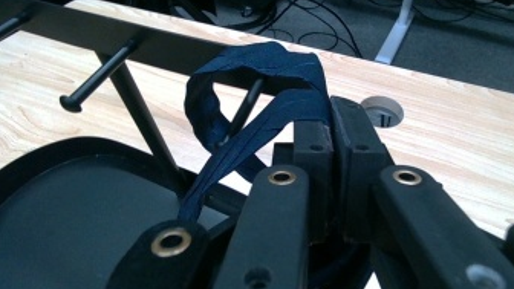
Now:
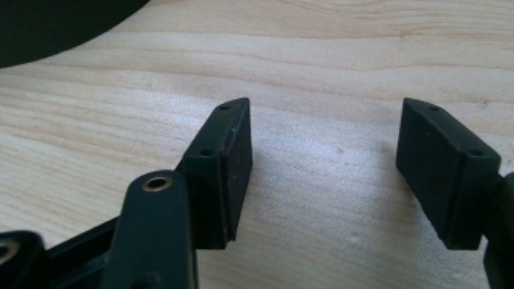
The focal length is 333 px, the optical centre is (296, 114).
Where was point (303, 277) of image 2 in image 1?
out of view
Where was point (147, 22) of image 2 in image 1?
out of view
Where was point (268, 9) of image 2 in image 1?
out of view
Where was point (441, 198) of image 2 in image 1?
on the gripper
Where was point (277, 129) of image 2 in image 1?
out of view
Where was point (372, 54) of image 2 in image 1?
out of view
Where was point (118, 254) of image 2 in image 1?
on the gripper
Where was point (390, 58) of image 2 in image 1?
out of view
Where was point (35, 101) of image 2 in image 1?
out of view
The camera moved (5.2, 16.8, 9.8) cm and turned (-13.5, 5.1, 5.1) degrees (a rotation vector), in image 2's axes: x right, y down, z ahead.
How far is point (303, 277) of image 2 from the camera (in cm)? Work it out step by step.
Same point in image 1: out of view, so can't triangulate
Depth: about 9.2 cm
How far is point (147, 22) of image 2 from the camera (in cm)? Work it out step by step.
Same point in image 1: out of view, so can't triangulate
Depth: about 14.0 cm
